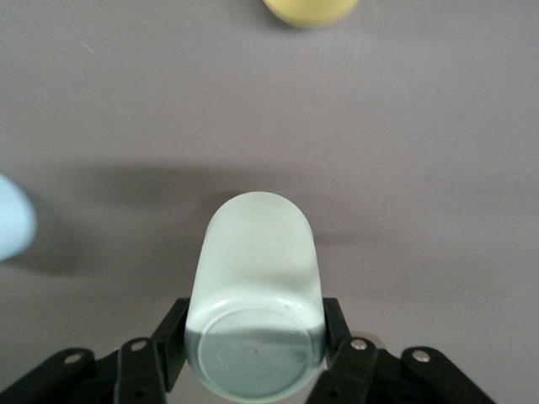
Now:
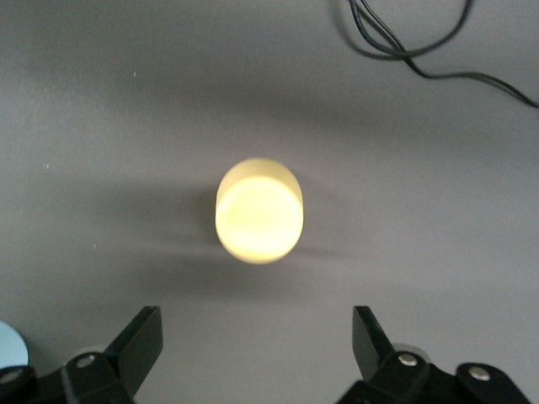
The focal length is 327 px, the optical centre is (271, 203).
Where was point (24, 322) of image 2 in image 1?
[15, 167]
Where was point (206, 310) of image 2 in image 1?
[250, 132]
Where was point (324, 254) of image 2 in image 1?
[406, 36]
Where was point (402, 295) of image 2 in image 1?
[511, 93]
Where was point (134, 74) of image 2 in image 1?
out of view
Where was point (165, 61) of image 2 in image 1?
out of view
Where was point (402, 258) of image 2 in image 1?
[515, 35]
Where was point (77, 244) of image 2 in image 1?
[64, 46]
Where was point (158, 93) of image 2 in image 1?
out of view
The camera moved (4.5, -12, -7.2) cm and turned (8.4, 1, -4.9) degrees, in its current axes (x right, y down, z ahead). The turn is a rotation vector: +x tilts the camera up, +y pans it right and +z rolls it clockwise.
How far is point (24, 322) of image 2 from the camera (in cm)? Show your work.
Same point in image 1: (15, 167)
Lens distortion: small
Corrected for the turn = (15, 167) rotated by (-8.4, -1, 4.9) degrees = (10, 193)
Disparity in y = 193 - 322 = -129 px
Pixels from centre = 193 - 203 = -10 px
Depth = (focal length * move down - pixels from centre * move ahead) / disparity = (327 * (-12) - (-10) * (-7.2)) / (-129) = (-3924 - 72) / (-129) = -3996 / (-129) = 31.0 cm
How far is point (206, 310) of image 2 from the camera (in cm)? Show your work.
Same point in image 1: (250, 132)
Lens distortion: small
Corrected for the turn = (250, 132) rotated by (-8.4, -1, 4.9) degrees = (249, 179)
Disparity in y = 179 - 310 = -131 px
Pixels from centre = 179 - 203 = -24 px
Depth = (focal length * move down - pixels from centre * move ahead) / disparity = (327 * (-12) - (-24) * (-7.2)) / (-131) = (-3924 - 172.8) / (-131) = -4096.8 / (-131) = 31.3 cm
